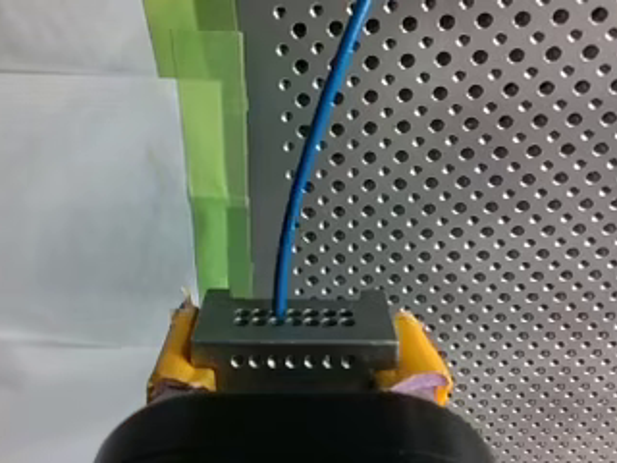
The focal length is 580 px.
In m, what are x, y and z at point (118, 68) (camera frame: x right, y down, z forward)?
(-0.111, -0.095, 0.340)

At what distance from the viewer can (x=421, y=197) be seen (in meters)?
0.387

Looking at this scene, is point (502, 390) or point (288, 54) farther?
point (502, 390)

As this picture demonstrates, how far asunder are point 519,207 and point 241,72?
0.203 metres

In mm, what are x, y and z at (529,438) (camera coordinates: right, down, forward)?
(200, 189, 533)

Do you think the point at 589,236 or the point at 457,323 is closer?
the point at 589,236

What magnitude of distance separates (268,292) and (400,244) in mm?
105

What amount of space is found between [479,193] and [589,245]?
0.293ft

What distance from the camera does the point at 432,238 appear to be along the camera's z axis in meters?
0.405

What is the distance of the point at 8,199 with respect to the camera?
0.404 metres

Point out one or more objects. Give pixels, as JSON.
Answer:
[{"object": "small grey connector", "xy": [294, 334]}, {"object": "blue cable", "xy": [303, 182]}]

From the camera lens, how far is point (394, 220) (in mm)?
397

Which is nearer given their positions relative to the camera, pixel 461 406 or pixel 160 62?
pixel 160 62

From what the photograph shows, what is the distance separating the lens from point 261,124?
358 mm

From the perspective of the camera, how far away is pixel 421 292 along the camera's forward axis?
43.4 cm

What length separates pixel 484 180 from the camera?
0.379 m

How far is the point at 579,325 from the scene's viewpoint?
1.478ft

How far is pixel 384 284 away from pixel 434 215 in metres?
0.068
